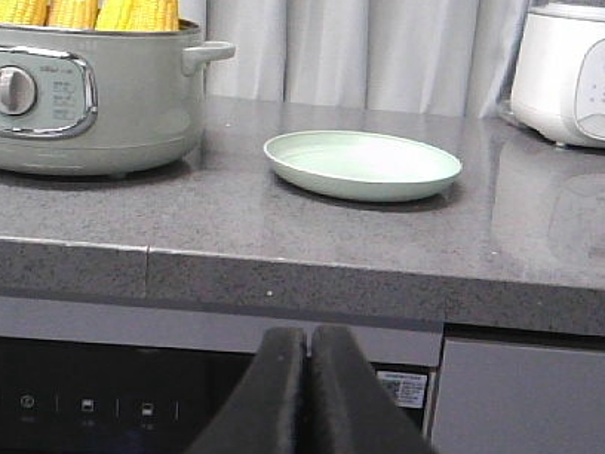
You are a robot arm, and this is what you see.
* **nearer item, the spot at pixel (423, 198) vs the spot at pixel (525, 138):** The spot at pixel (423, 198).
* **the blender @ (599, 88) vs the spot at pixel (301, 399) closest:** The spot at pixel (301, 399).
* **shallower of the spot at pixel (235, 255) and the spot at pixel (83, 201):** The spot at pixel (235, 255).
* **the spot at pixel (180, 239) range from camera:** 55.7 centimeters.
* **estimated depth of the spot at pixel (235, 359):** 58.0 centimeters.
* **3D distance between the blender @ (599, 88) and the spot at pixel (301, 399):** 91.7 centimeters.
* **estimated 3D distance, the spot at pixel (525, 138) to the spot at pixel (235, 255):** 61.8 centimeters.
